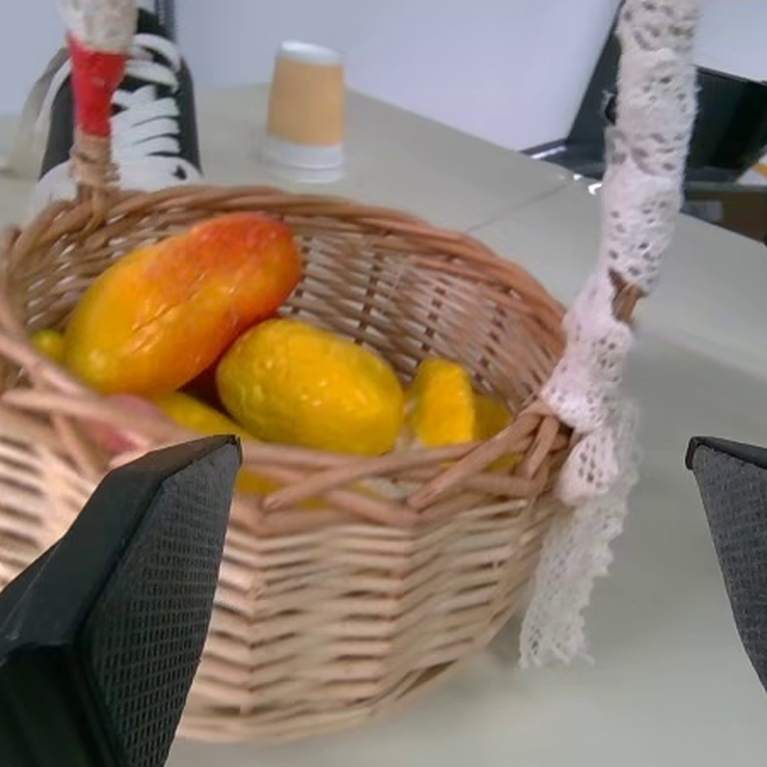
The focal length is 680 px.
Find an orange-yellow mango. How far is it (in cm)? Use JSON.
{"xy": [183, 300], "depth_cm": 22.5}
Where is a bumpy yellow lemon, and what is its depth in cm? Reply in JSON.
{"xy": [312, 384], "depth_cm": 23.2}
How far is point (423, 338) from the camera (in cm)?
29.5
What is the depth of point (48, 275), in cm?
22.9
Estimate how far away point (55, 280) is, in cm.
23.2
